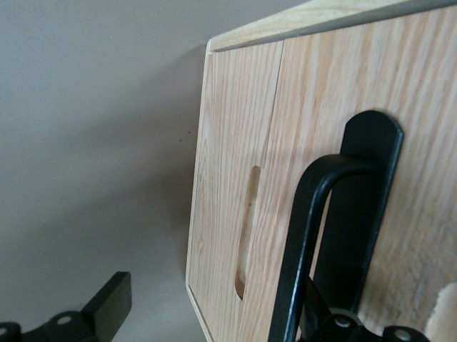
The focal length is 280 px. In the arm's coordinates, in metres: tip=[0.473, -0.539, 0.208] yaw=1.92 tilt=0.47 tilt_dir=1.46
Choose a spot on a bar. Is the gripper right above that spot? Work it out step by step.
Bar: pixel (303, 235)
Spot straight below the gripper: (150, 165)
Offset right in the image ≈ 0.027 m
Offset up in the image ≈ 0.039 m, ignoring height (the point only appears below the landing spot because of the viewpoint)
Image right, in the arm's axes = (cos(yaw), sin(yaw)) = (cos(1.92), sin(1.92)) = (-0.342, 0.940)
Image up, in the arm's axes = (-sin(yaw), cos(yaw)) = (-0.940, -0.342)
Move = offset right × image right + offset up × image up = 0.027 × (-0.342, 0.940) + 0.039 × (-0.940, -0.342) = (-0.046, 0.012) m
Goal = tip + move = (0.473, -0.539) + (-0.046, 0.012) = (0.427, -0.527) m
Length of the move = √((-0.046)² + 0.012²) = 0.048 m
Lined up (within 0.02 m)? 0.048 ≥ 0.02, so no
